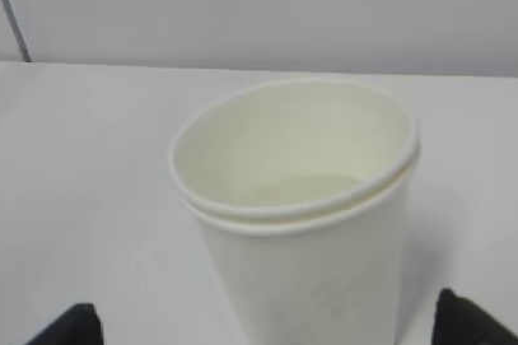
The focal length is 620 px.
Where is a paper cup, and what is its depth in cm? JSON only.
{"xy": [293, 169], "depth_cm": 22.5}
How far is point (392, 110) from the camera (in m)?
0.189
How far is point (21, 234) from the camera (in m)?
0.322
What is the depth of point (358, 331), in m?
0.190
